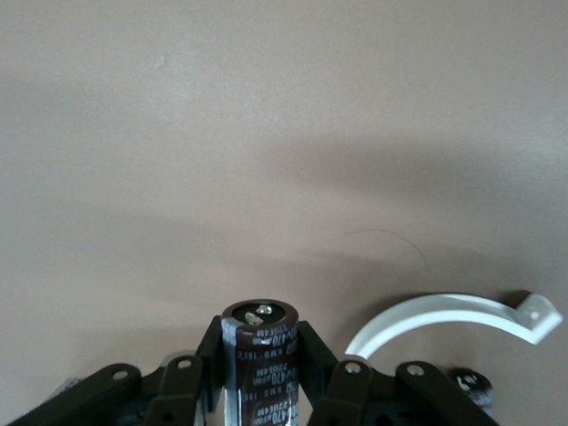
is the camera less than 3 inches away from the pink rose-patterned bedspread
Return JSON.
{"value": null}
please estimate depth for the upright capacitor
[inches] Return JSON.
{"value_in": 4.9}
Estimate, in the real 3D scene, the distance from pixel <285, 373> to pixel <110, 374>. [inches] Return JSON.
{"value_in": 2.3}
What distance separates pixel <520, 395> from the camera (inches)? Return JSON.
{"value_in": 10.2}
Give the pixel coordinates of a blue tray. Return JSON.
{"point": null}
